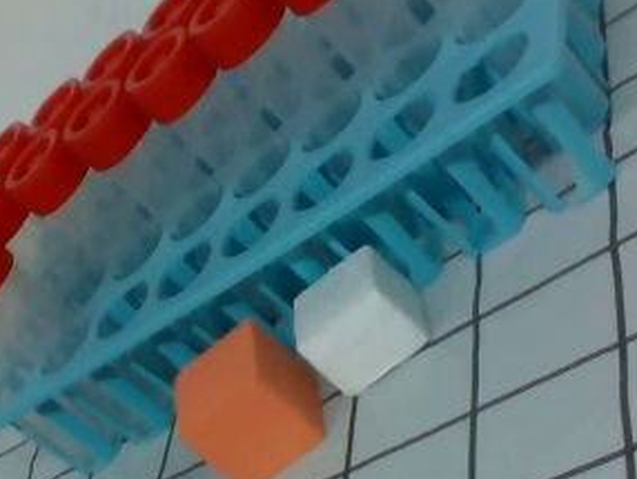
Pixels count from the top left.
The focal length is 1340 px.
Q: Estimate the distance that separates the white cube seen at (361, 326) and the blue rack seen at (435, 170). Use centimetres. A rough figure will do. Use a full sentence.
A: Going straight from the white cube seen at (361, 326) to the blue rack seen at (435, 170) covers 5 cm.
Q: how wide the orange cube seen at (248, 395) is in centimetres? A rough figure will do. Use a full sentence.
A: The real width of the orange cube seen at (248, 395) is roughly 5 cm.
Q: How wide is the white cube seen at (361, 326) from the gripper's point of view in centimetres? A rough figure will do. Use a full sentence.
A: Side to side, the width of the white cube seen at (361, 326) is about 4 cm.
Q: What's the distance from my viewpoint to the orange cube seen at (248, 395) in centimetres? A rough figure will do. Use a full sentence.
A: The depth at the orange cube seen at (248, 395) is 42 cm.
